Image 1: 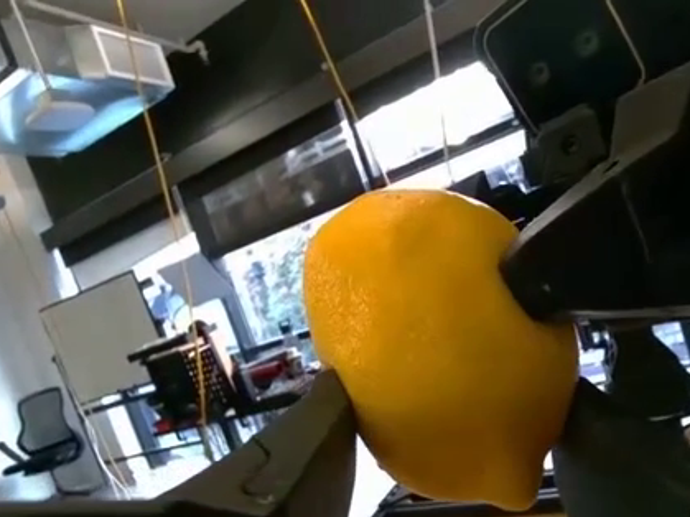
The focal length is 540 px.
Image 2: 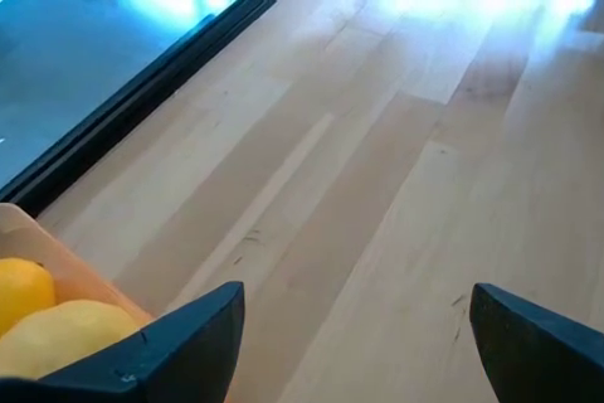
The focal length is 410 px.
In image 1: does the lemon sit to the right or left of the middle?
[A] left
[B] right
B

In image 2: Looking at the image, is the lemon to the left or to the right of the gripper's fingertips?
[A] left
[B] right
A

